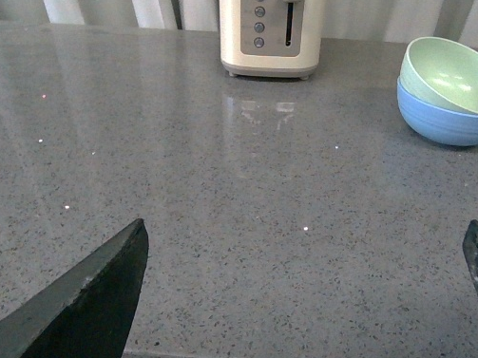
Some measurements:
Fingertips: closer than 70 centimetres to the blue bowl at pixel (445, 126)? Yes.
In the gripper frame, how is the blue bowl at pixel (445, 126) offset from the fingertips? 17.6 centimetres right; 10.2 centimetres down; 27.5 centimetres forward.
